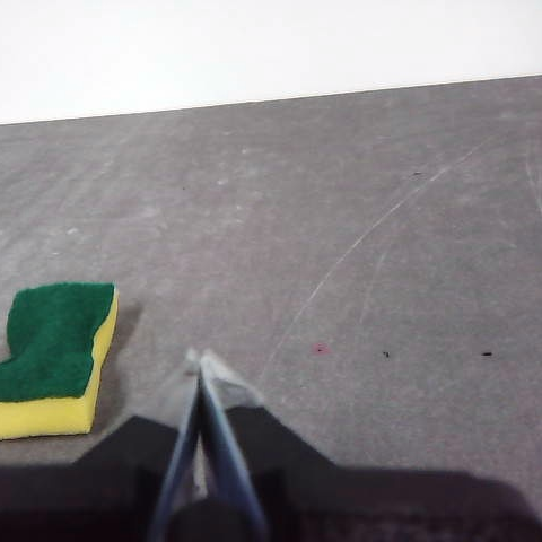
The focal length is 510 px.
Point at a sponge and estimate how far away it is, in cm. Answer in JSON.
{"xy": [40, 392], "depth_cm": 26.1}
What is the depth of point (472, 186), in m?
0.442
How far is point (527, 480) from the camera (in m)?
0.220
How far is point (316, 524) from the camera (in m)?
0.053
